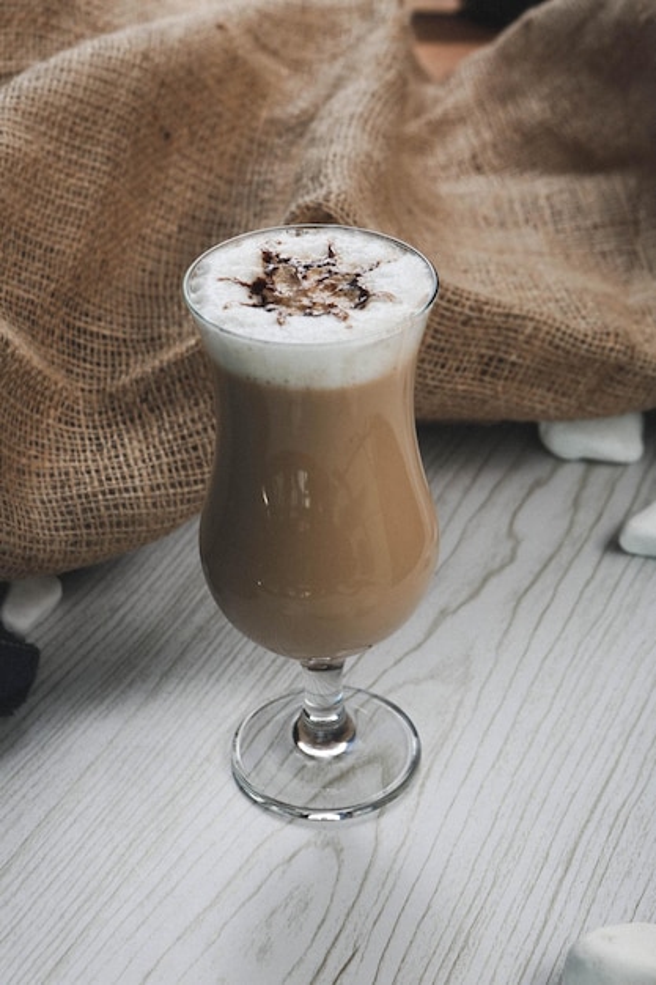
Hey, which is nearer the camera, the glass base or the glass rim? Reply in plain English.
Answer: The glass base and the glass rim differ in depth, and the closer of them is the glass rim.
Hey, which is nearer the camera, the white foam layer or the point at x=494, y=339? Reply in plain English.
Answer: The white foam layer and the point at x=494, y=339 differ in depth, and the closer of them is the white foam layer.
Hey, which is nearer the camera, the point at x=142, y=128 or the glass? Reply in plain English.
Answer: The point at x=142, y=128 and the glass differ in depth, and the closer of them is the glass.
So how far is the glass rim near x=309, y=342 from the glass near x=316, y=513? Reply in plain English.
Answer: Taking depth into account, the glass rim near x=309, y=342 and the glass near x=316, y=513 are 6 cm apart.
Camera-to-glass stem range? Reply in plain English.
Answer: Seen from the camera, the glass stem lies at a depth of 70 cm.
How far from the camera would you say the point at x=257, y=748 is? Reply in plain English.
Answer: The point at x=257, y=748 is at a depth of 70 cm.
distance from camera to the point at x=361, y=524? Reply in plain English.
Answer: From the look of it, the point at x=361, y=524 is 62 cm from the camera.
